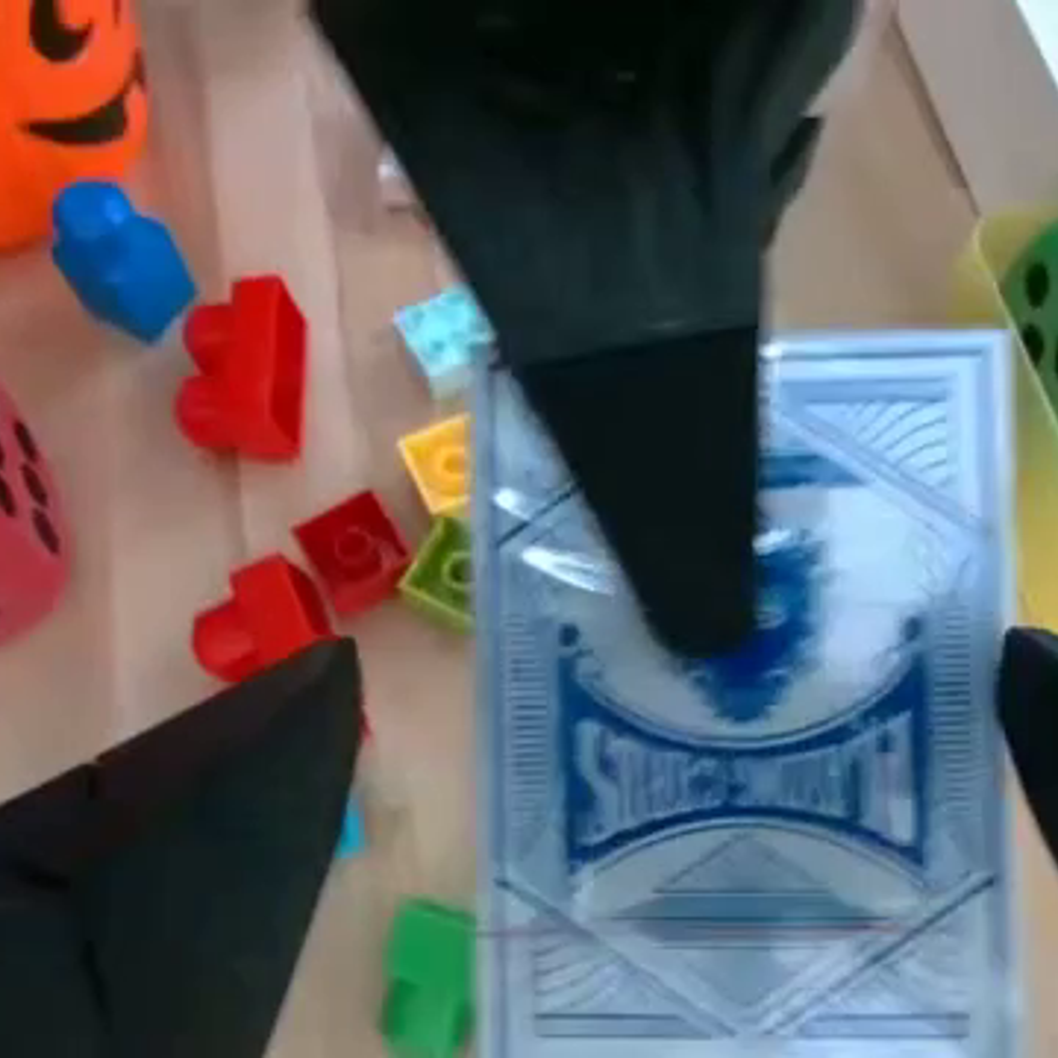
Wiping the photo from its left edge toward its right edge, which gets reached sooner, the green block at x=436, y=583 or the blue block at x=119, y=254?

the blue block

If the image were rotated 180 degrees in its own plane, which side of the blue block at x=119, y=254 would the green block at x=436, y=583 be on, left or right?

left

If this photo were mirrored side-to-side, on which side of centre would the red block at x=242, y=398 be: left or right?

right

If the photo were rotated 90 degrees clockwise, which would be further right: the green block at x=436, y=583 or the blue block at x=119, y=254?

the blue block

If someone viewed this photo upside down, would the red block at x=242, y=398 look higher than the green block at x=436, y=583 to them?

no

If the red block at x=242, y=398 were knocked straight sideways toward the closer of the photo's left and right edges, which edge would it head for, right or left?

left

